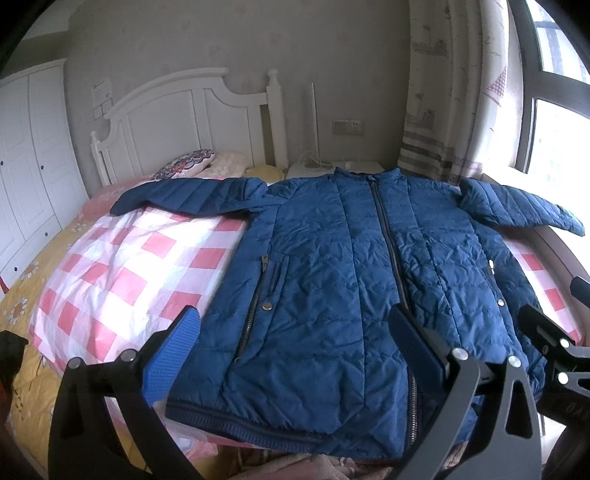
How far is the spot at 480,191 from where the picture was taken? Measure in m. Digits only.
0.349
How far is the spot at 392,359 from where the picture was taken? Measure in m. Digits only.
0.163
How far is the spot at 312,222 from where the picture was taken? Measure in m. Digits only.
0.356
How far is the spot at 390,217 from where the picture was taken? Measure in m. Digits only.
0.356
